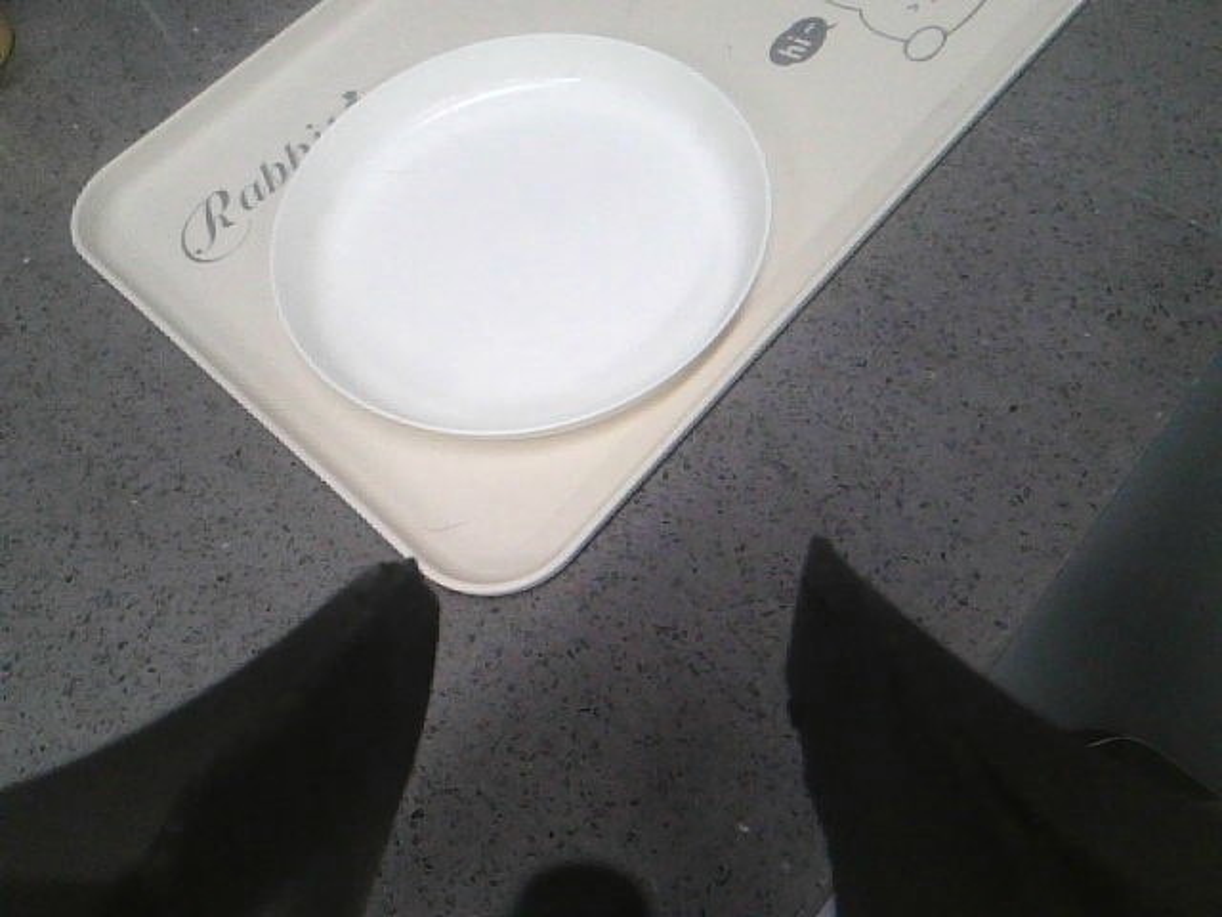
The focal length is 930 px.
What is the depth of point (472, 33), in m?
0.423
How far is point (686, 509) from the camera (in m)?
0.305
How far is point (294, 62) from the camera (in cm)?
42.6
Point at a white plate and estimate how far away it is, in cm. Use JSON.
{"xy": [524, 230], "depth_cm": 36.2}
